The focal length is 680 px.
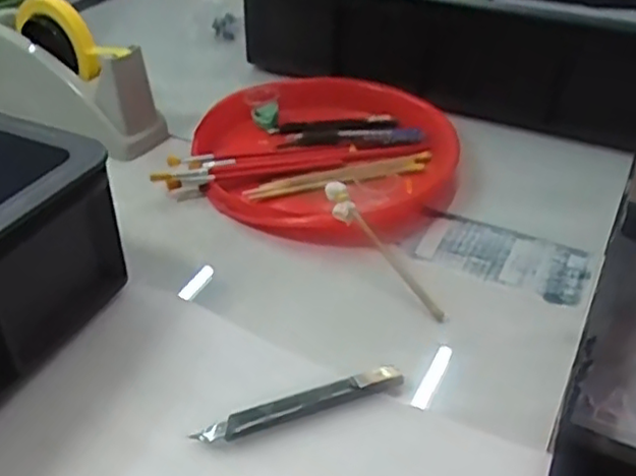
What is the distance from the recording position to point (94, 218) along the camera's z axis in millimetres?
477

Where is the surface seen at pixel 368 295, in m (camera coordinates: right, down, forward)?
(0.040, 0.046, 0.542)

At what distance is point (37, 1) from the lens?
0.701 m

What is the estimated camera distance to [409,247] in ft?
1.931

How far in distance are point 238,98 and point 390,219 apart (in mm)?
238

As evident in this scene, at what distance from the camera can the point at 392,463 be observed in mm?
401

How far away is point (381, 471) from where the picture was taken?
0.399 meters

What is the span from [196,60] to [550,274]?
65.4cm

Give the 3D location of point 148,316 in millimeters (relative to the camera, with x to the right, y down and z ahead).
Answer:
(-124, 58, 490)

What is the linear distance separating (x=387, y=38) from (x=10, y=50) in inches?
18.70

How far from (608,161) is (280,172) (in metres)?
0.345

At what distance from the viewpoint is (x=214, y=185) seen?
0.624 meters

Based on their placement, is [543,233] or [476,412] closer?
[476,412]

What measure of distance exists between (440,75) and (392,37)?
0.088 m

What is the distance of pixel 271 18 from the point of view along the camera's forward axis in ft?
2.806

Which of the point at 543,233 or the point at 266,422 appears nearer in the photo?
the point at 266,422

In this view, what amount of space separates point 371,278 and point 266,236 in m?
0.106

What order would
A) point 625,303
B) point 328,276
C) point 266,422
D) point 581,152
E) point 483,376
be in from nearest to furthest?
point 266,422, point 483,376, point 328,276, point 581,152, point 625,303

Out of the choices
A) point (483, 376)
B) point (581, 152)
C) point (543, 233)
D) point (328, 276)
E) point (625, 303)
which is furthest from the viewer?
point (625, 303)

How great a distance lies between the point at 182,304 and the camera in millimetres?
501

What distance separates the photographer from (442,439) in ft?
1.366

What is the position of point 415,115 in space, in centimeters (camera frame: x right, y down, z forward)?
(10.4, -13.2, 74.9)
